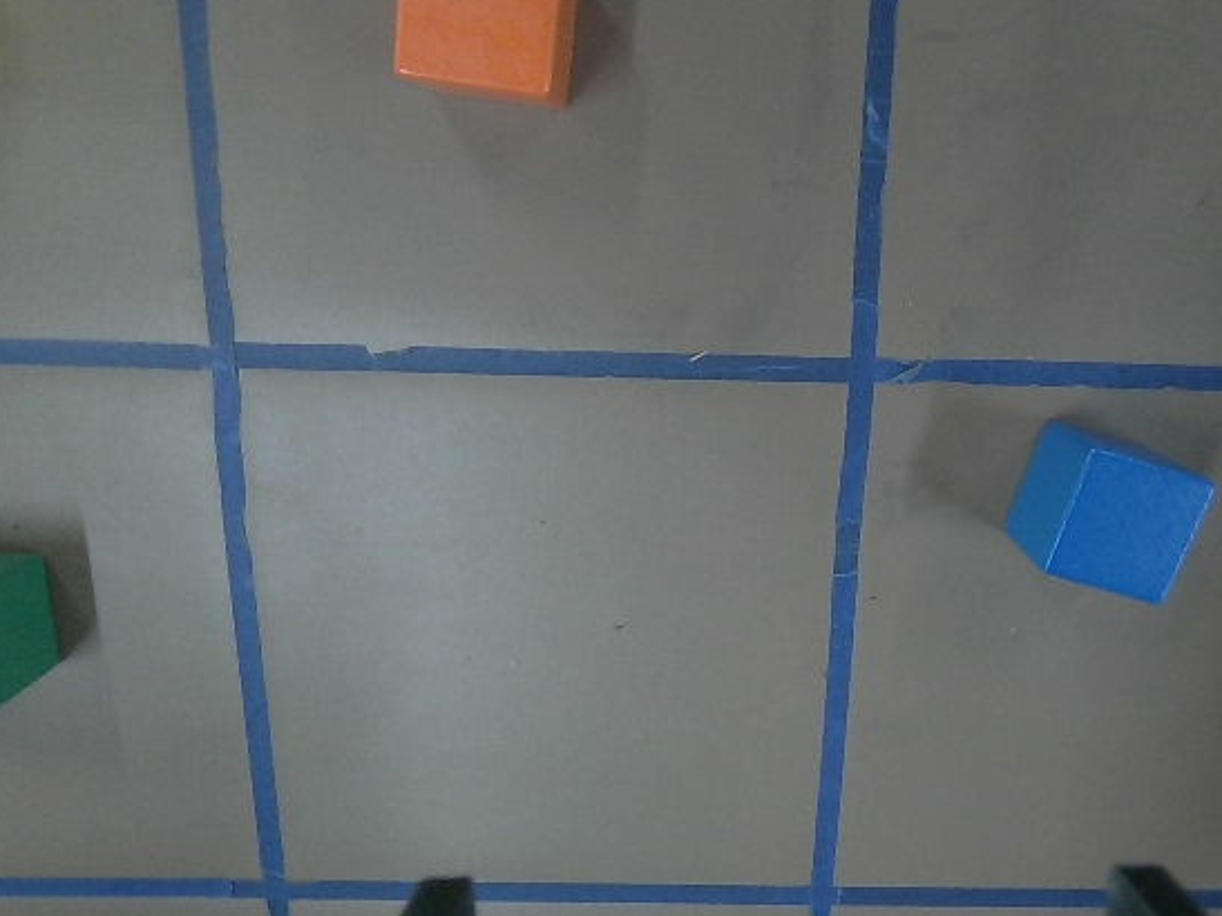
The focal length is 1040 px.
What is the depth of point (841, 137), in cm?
37.9
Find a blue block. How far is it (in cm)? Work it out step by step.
Location: (1109, 514)
Endpoints: (1024, 483), (1190, 548)
Size in pixels = √((1190 - 1024)² + (548 - 483)²) = 178 px
Physical size ≈ 6.5 cm
Distance from the camera = focal length × physical size / size in pixels = 1040 × 6.5 / 178 = 38.0 cm
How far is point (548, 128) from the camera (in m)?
0.38
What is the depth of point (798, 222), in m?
0.39
